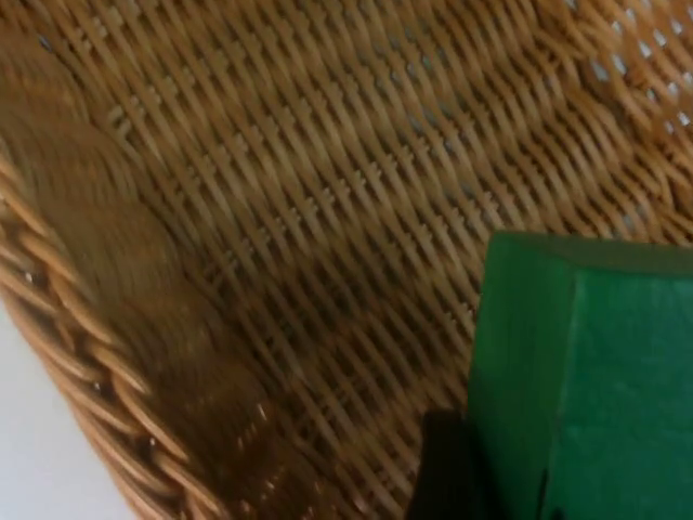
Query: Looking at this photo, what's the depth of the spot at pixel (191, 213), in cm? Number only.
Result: 18.0
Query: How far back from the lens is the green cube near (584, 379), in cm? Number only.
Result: 7.6
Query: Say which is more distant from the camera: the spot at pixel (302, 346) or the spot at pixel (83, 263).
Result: spot at pixel (302, 346)
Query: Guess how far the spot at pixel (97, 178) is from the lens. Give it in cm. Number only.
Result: 16.6
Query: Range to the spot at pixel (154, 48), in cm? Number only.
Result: 18.7
